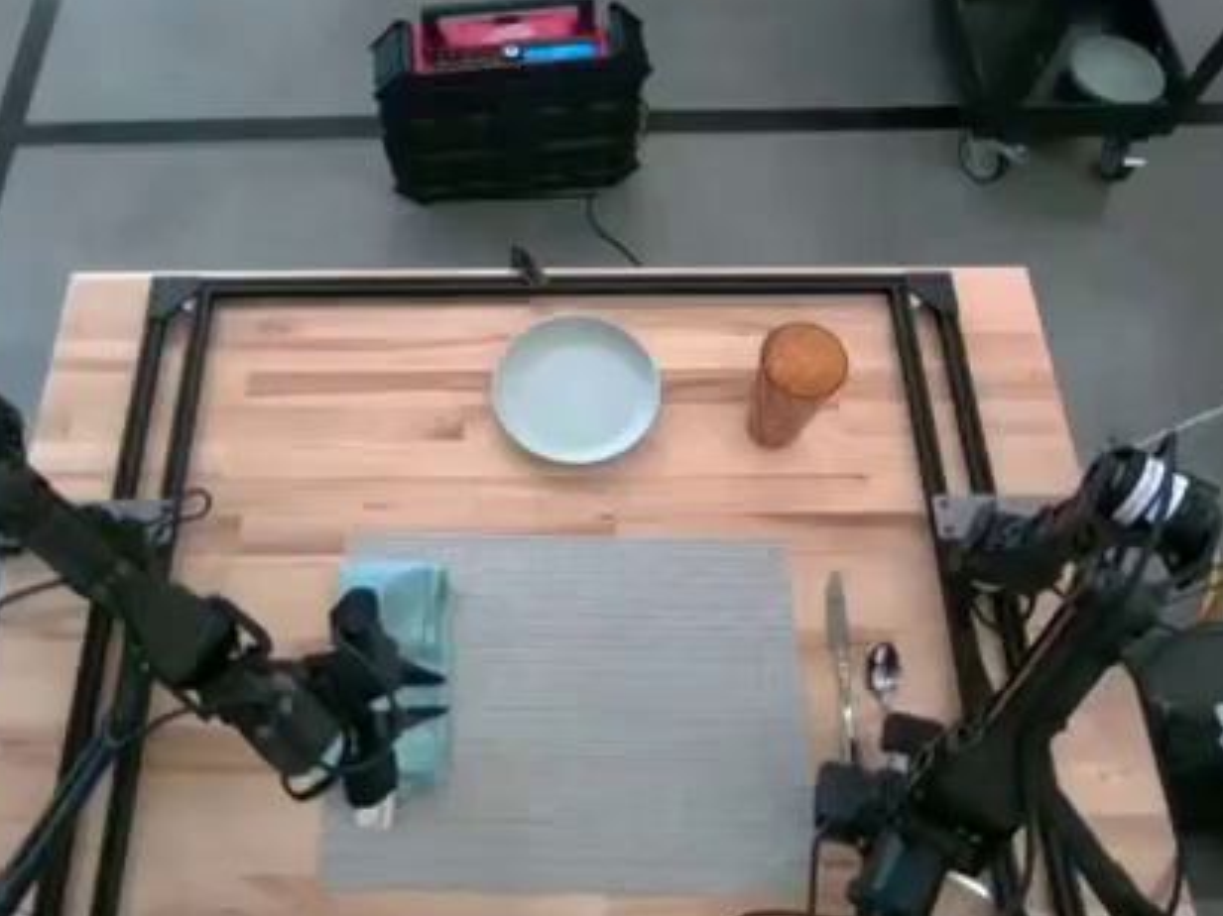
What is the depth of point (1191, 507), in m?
0.646
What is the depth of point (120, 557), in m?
0.712
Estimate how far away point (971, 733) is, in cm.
70.4
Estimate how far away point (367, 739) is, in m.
0.821
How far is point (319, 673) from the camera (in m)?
0.806
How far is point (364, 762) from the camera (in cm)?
78.8
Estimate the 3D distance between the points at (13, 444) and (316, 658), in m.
0.297
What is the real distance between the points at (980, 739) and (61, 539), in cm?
68.5
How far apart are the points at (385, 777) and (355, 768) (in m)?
0.033
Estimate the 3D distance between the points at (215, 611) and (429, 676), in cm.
22.6
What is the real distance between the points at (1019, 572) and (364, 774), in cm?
62.1
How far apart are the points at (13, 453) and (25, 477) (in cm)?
2.1
